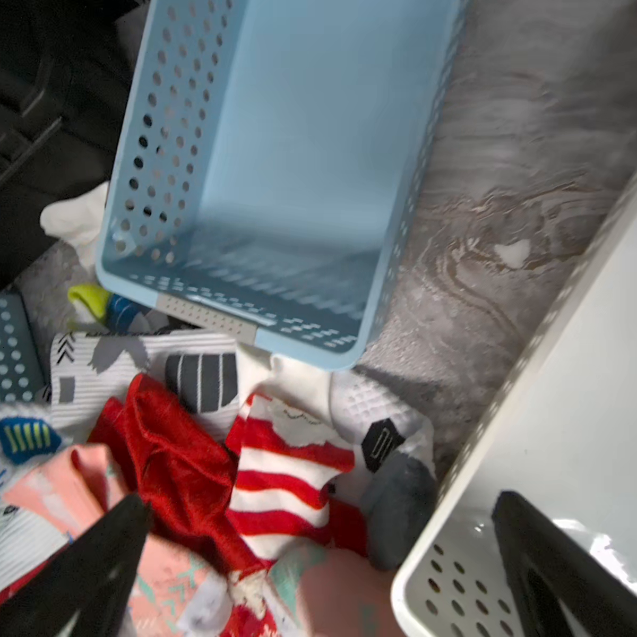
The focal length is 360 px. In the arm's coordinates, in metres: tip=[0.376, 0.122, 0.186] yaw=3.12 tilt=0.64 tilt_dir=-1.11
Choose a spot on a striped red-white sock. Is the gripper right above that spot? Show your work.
Striped red-white sock: at (293, 452)
Spot straight below the gripper: (401, 415)
Gap right in the image ≈ -0.069 m
Gap up in the image ≈ -0.022 m
Image right, in the arm's axes = (cos(yaw), sin(yaw)) = (cos(3.12), sin(3.12)) = (-1.000, 0.022)
Image up, in the arm's axes = (-sin(yaw), cos(yaw)) = (-0.022, -1.000)
Move = gap right × image right + gap up × image up = -0.069 × (-1.000, 0.022) + (-0.022) × (-0.022, -1.000) = (0.069, 0.020) m
New position = tip + move = (0.376, 0.122) + (0.069, 0.020) = (0.445, 0.142) m
Distance to move = √(0.069² + 0.020²) = 0.072 m
Lined up (within 0.02 m)? 0.072 ≥ 0.02, so no
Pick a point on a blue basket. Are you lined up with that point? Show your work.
Blue basket: at (285, 100)
Spot straight below the gripper: (401, 415)
Gap right in the image ≈ -0.096 m
Gap up in the image ≈ 0.237 m
Image right, in the arm's axes = (cos(yaw), sin(yaw)) = (cos(3.12), sin(3.12)) = (-1.000, 0.022)
Image up, in the arm's axes = (-sin(yaw), cos(yaw)) = (-0.022, -1.000)
Move = gap right × image right + gap up × image up = -0.096 × (-1.000, 0.022) + 0.237 × (-0.022, -1.000) = (0.091, -0.239) m
New position = tip + move = (0.376, 0.122) + (0.091, -0.239) = (0.467, -0.117) m
Distance to move = √(0.091² + (-0.239)²) = 0.256 m
Lined up (within 0.02 m)? 0.256 ≥ 0.02, so no
